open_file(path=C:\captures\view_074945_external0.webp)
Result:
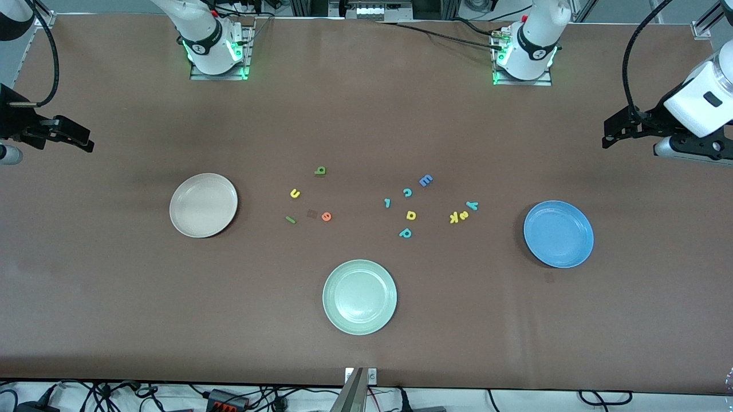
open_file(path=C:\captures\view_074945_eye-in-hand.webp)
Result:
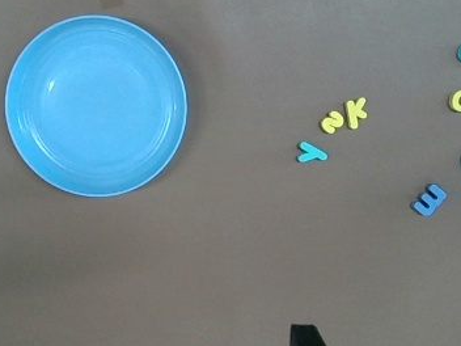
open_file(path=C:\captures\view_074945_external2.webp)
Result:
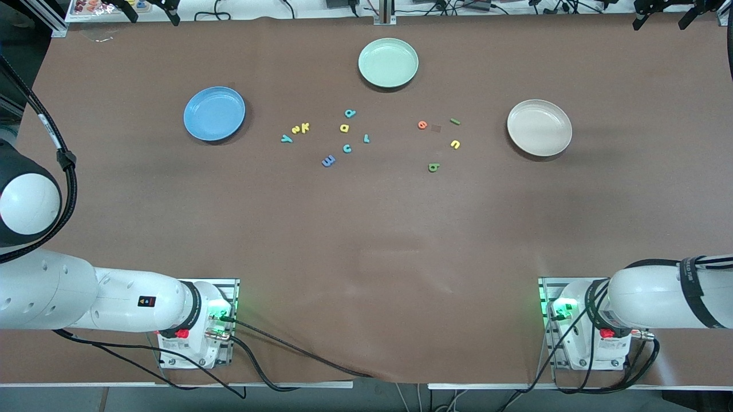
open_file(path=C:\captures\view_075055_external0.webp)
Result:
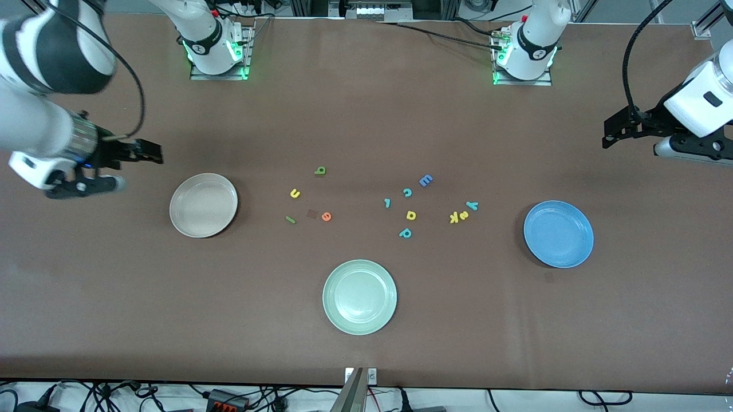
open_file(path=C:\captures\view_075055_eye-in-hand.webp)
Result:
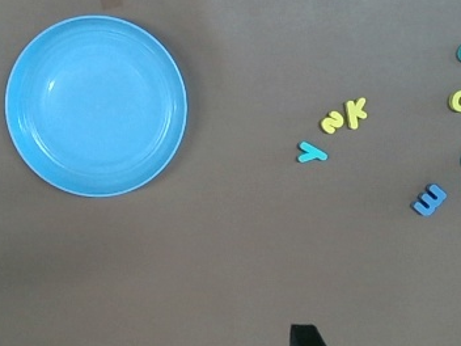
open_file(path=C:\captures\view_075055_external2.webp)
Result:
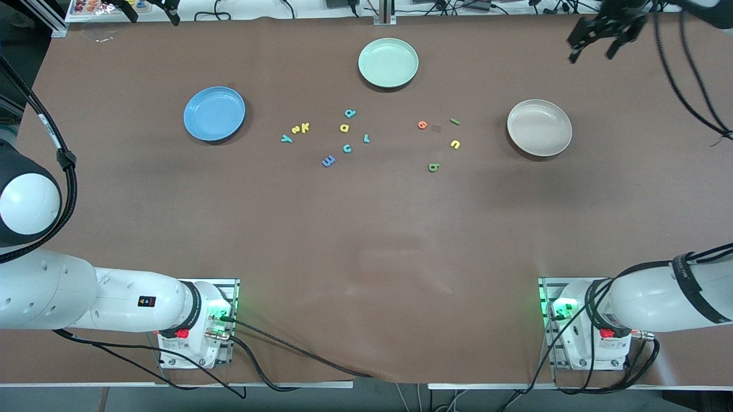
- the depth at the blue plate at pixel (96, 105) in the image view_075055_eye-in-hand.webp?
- 572 millimeters
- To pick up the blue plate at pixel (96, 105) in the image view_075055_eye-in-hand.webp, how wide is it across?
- 198 millimeters
